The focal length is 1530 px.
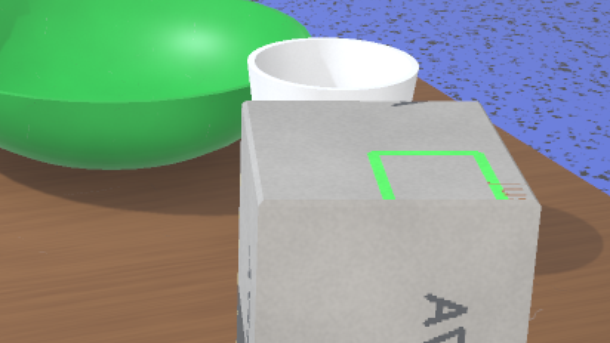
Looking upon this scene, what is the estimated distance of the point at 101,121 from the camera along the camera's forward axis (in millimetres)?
658

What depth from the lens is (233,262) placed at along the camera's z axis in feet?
2.073

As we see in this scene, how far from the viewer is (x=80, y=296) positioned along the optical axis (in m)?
0.597

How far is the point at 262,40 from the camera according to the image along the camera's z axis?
0.798m

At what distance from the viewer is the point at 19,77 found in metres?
0.796

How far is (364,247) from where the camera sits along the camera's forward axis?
8.87 inches

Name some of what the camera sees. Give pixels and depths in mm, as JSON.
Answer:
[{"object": "bowl", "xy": [99, 65], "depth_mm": 819}]
